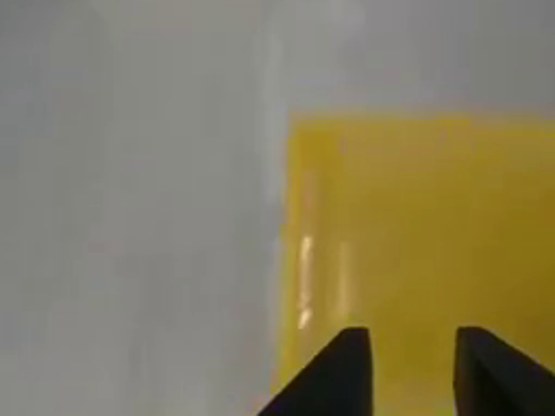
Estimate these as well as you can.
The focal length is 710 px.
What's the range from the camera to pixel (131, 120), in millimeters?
Roughly 359 mm.
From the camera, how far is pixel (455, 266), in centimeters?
Roughly 31.8 cm.
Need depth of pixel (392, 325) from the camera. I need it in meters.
Roughly 0.319 m.
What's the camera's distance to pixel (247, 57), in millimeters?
Roughly 354 mm.
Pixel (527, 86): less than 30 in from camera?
Yes.
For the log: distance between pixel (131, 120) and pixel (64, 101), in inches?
Roughly 1.4 in.
